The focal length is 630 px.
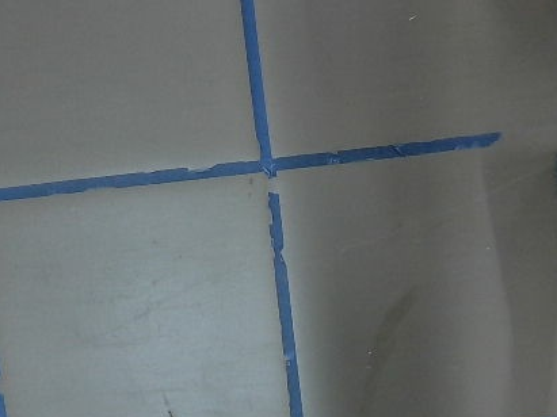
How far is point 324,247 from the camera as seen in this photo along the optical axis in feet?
1.64

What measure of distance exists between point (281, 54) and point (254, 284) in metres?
0.18

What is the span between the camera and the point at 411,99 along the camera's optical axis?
1.621 ft

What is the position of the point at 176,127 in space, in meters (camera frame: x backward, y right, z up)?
(-0.499, -0.079, 0.062)

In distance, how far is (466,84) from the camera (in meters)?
0.49

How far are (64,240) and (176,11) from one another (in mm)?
199

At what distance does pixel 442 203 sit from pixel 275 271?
143 millimetres

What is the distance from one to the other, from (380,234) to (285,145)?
0.10 m

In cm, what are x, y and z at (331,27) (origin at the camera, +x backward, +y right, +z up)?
(-49.3, 4.1, 13.9)

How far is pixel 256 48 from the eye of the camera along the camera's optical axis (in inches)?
19.50

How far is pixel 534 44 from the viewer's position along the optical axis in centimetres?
49.0

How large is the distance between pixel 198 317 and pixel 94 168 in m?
0.14

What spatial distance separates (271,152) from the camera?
498mm

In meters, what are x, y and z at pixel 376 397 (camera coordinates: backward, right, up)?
(-0.505, 0.080, -0.155)

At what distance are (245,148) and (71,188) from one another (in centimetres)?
14.1

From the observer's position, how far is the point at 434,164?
19.51 inches

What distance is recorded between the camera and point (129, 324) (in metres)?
0.51

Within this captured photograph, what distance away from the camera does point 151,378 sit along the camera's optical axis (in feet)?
1.67
